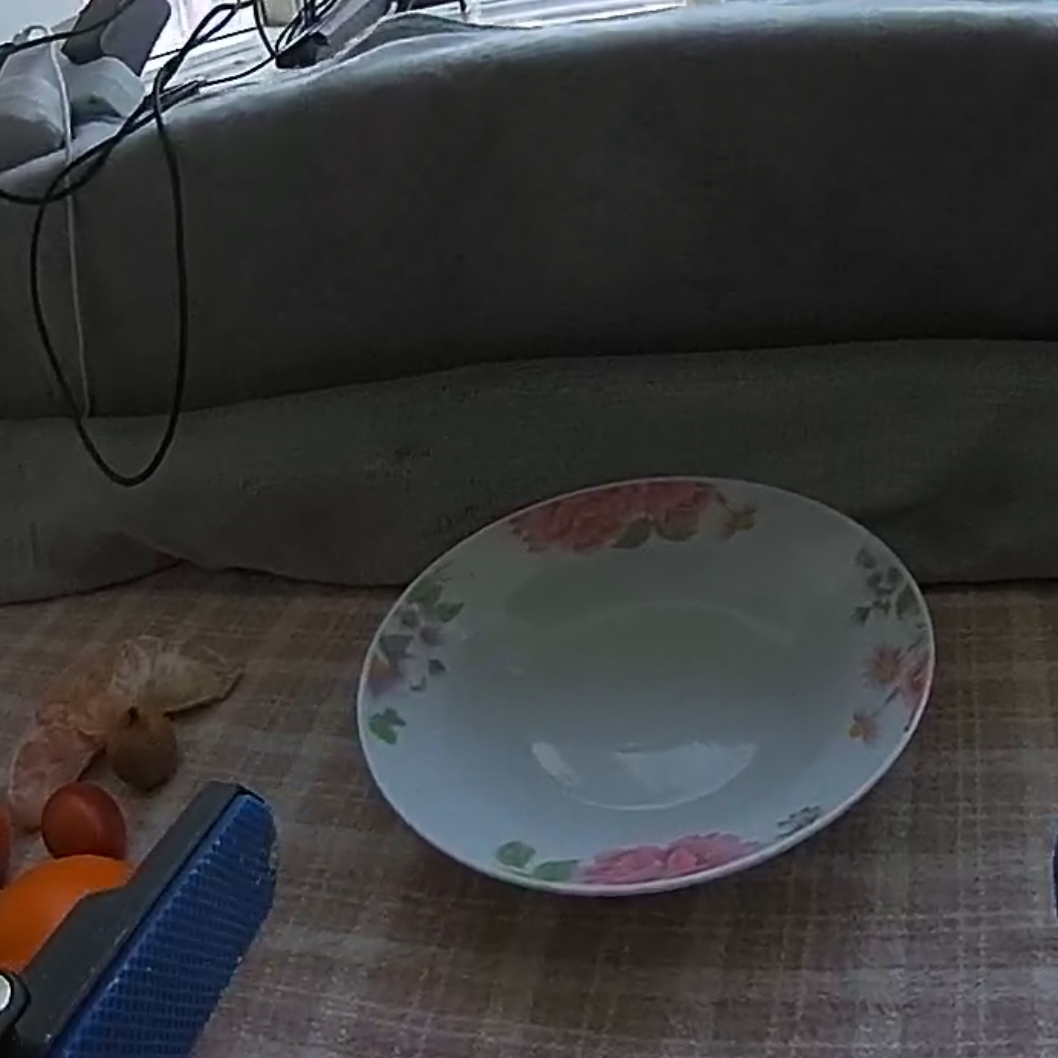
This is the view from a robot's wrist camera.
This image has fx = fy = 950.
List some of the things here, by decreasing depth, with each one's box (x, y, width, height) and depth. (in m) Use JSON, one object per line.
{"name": "white floral bowl", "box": [358, 479, 576, 417], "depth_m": 0.310}
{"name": "brown round fruit", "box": [107, 706, 72, 88], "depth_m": 0.293}
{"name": "brown round fruit", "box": [40, 781, 87, 77], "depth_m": 0.261}

